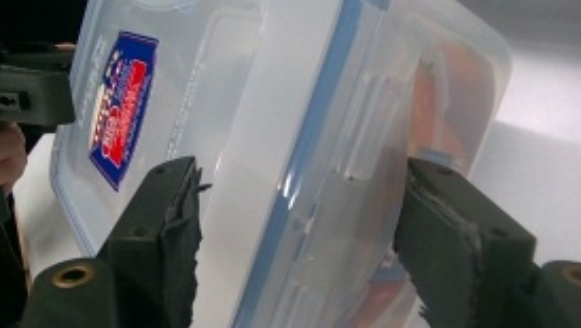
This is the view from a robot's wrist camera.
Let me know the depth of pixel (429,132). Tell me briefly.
10.0 cm.
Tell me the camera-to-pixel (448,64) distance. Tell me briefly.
The camera is 10.1 cm from pixel (448,64).
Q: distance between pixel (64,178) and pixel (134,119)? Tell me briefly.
I get 7.8 cm.
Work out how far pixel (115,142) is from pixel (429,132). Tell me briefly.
Close to 13.3 cm.
